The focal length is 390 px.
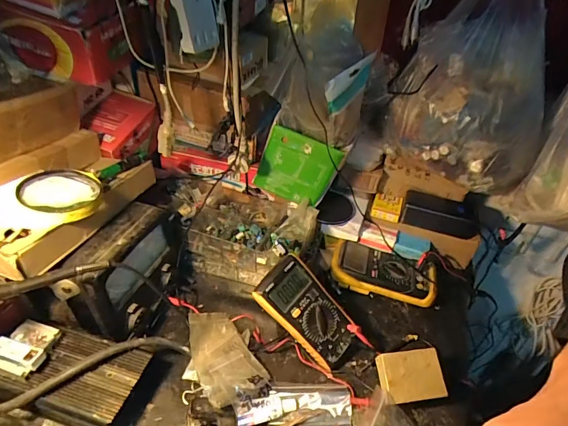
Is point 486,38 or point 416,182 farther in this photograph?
point 416,182

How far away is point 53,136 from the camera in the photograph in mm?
579

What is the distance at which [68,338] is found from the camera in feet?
1.781

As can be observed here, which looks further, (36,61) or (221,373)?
(36,61)

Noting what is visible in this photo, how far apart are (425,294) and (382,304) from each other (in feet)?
0.249

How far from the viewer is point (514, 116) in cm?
51.5

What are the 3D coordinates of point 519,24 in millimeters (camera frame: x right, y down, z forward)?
(316, -253, 506)

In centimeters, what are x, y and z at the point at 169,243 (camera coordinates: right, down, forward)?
(-18.2, 4.9, 62.3)

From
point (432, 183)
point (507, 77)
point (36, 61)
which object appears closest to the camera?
point (507, 77)

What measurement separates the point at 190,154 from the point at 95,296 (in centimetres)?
36.4

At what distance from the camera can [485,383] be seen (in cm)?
114.3

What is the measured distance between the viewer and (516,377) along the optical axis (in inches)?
41.61

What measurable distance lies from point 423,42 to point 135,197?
19.41 inches

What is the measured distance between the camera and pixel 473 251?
0.720 meters

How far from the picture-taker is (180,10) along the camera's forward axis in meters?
0.432

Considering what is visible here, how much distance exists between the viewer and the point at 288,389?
548 millimetres

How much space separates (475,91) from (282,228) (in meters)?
0.362

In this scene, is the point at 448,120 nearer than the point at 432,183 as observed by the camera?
Yes

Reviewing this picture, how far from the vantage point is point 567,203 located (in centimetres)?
53.4

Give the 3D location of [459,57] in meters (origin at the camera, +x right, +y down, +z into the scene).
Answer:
(0.247, -0.219, 0.532)

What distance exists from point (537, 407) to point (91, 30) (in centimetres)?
66.6

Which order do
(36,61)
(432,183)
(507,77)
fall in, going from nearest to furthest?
(507,77), (36,61), (432,183)

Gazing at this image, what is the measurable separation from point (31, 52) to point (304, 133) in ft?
1.391
